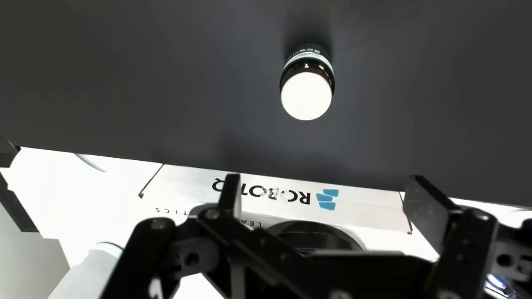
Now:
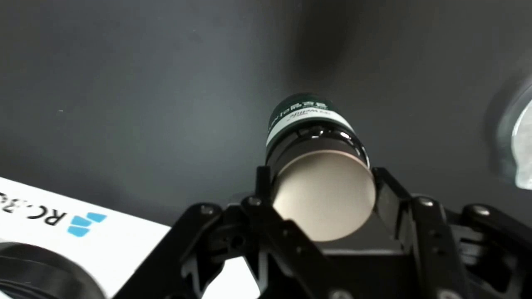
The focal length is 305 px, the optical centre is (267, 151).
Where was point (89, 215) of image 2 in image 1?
[325, 191]
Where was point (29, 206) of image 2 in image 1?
[282, 192]
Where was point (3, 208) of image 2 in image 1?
[269, 197]
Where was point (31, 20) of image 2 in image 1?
[270, 41]
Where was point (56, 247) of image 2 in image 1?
[322, 220]
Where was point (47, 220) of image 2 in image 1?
[301, 200]
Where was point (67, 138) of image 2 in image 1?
[300, 132]
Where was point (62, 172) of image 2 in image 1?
[297, 161]
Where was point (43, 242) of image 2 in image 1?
[311, 217]
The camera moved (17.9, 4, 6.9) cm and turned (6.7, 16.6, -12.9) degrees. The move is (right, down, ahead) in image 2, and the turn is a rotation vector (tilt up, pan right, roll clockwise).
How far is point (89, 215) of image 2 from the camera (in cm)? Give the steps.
Same point in image 1: (325, 191)
Lens distortion: small
Without the rotation = (325, 191) rotated by (-6.7, -16.6, 12.9) degrees = (222, 230)
Shift in x = 222 - 89 = 133 px
Pixels from centre = 222 - 267 = -45 px
Depth = (focal length * move right - pixels from centre * move ahead) / shift = (305 * 17.9 - (-45) * 6.9) / 133 = (5459.5 - (-310.5)) / 133 = 5770 / 133 = 43.4 cm
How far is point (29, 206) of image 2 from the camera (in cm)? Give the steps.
Same point in image 1: (282, 192)
Lens distortion: small
Without the rotation = (282, 192) rotated by (-6.7, -16.6, 12.9) degrees = (178, 223)
Shift in x = 178 - 29 = 149 px
Pixels from centre = 178 - 267 = -89 px
Depth = (focal length * move right - pixels from centre * move ahead) / shift = (305 * 17.9 - (-89) * 6.9) / 149 = (5459.5 - (-614.1)) / 149 = 6073.6 / 149 = 40.8 cm
